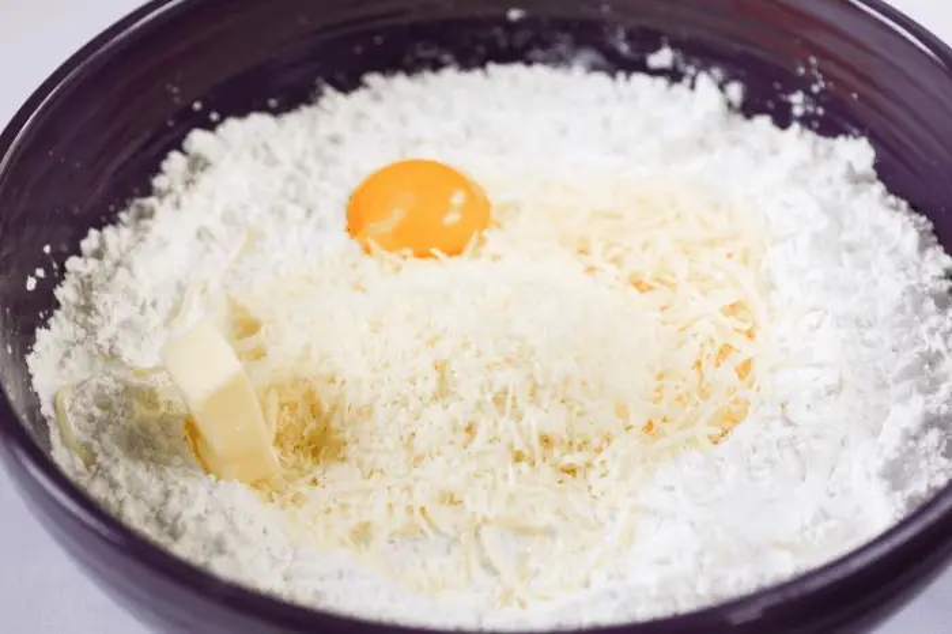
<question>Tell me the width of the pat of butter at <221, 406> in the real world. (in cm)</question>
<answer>roughly 1.5 centimeters</answer>
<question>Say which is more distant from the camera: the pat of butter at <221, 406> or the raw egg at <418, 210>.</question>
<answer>the raw egg</answer>
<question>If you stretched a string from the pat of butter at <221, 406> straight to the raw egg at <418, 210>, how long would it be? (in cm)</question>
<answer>roughly 10.3 centimeters</answer>
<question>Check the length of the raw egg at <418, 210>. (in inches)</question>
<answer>roughly 1.6 inches</answer>
